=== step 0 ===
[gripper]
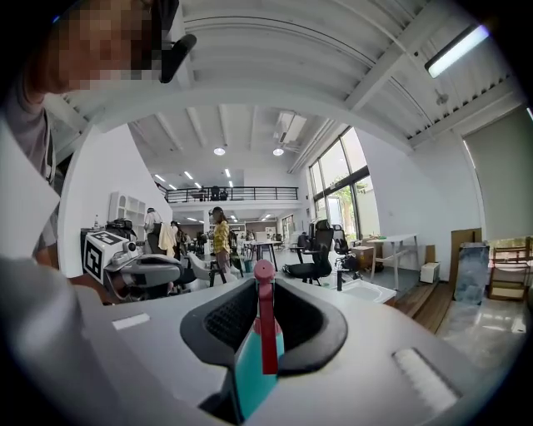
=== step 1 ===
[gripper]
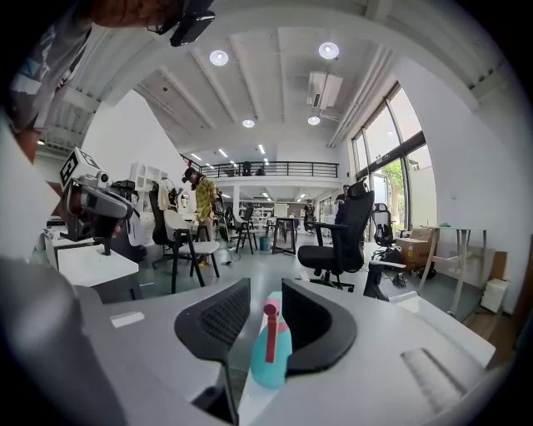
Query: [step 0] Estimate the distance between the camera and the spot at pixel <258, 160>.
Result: 23.6 feet
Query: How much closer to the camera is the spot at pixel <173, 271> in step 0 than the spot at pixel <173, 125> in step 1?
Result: 17.0 feet
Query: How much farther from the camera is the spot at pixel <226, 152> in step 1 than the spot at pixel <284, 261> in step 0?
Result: 11.7 feet
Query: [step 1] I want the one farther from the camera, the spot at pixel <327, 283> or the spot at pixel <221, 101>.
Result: the spot at pixel <221, 101>
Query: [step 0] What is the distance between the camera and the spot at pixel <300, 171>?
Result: 22.4 feet
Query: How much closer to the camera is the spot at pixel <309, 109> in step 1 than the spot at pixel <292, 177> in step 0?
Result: 9.0 feet
